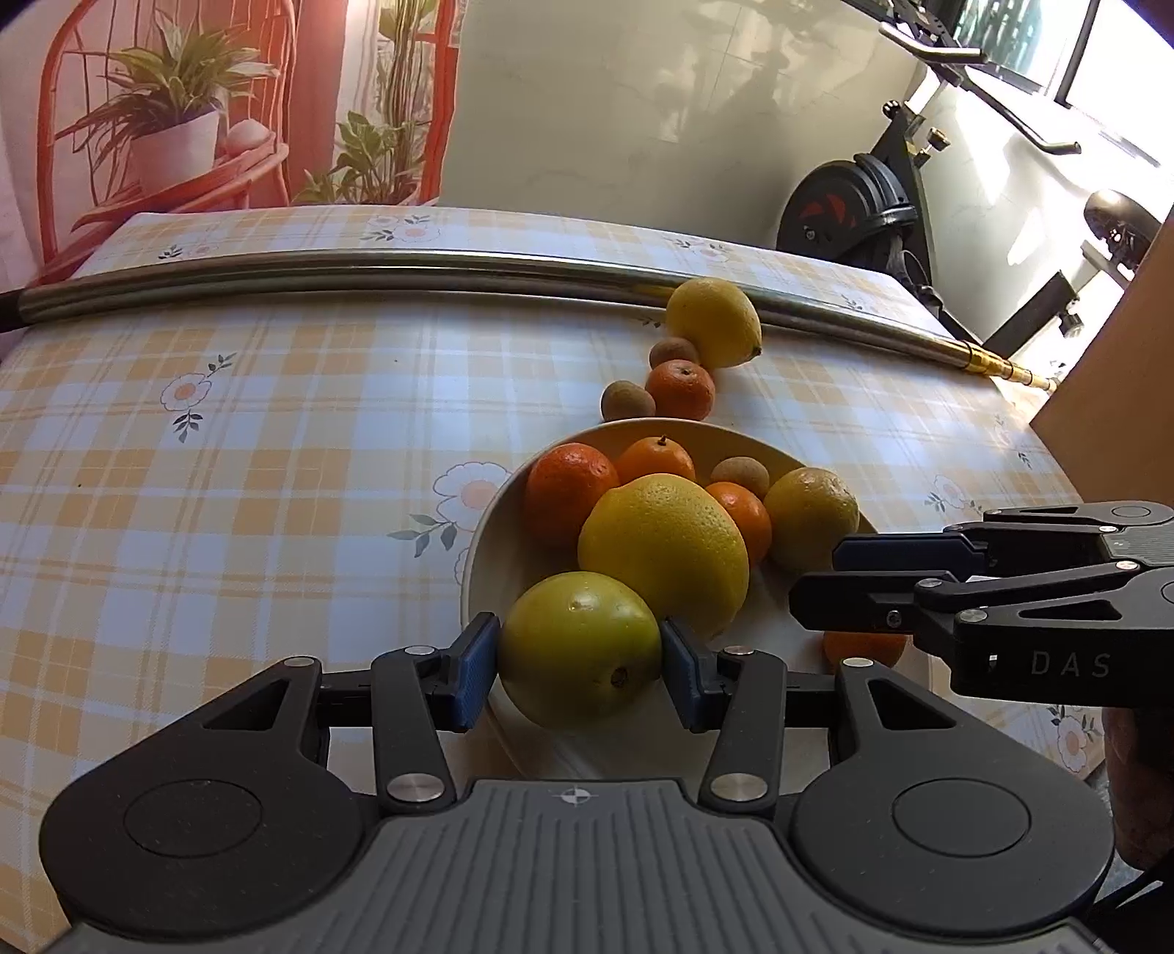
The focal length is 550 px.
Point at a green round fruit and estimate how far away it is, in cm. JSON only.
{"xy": [580, 646], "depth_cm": 12.7}
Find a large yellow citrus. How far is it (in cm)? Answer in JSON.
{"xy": [665, 550], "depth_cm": 17.0}
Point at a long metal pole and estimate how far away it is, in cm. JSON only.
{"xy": [367, 267], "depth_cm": 31.0}
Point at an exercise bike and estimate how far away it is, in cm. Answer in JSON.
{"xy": [866, 205], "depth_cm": 102.6}
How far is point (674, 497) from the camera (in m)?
0.177
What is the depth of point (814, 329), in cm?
40.0
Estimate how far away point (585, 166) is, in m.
1.264
